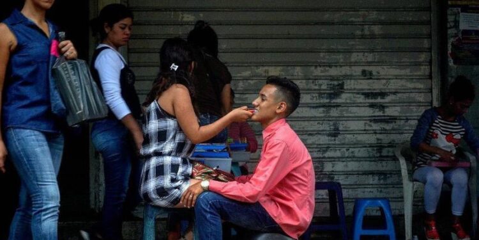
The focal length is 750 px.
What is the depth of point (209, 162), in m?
5.082
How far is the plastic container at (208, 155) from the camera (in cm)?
509.4
